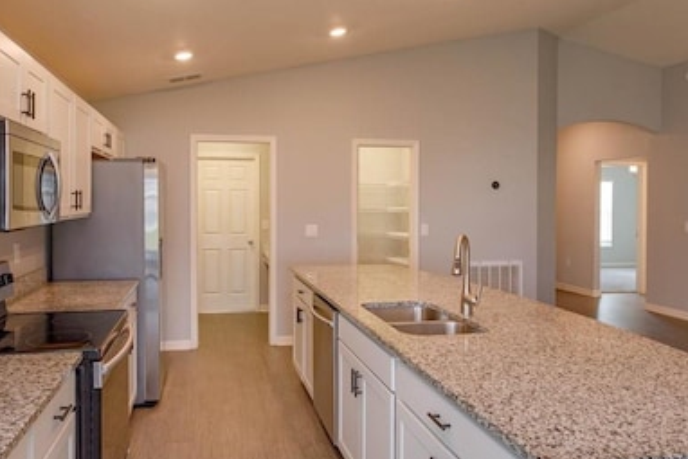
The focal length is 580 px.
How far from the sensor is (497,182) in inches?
253

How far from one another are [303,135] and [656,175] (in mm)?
4849

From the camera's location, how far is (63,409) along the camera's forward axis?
5.90 feet

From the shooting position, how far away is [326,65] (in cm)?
589

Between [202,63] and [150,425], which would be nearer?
[150,425]

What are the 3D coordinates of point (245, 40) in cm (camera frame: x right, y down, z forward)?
(-75, -143, 429)

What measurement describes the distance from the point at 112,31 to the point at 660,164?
274 inches

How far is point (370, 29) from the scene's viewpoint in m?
4.83

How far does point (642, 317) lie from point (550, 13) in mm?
4046

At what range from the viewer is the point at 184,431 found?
3.57 m

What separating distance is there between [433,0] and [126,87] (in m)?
2.74

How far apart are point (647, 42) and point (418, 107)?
9.18ft

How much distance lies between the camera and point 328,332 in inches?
129

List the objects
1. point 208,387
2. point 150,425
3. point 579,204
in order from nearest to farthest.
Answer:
point 150,425
point 208,387
point 579,204

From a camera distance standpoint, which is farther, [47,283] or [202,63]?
[202,63]

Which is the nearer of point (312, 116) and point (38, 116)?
point (38, 116)

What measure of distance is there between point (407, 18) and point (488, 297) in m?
2.63

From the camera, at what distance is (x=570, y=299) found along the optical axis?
8769 millimetres

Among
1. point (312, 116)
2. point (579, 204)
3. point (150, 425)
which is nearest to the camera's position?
point (150, 425)

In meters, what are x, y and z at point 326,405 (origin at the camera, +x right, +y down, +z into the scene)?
(-0.11, 1.03, 3.37)

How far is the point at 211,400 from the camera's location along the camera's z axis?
13.6 feet

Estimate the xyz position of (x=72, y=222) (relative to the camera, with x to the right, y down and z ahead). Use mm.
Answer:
(-1842, -50, 3772)

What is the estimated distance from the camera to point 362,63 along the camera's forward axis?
19.7 feet
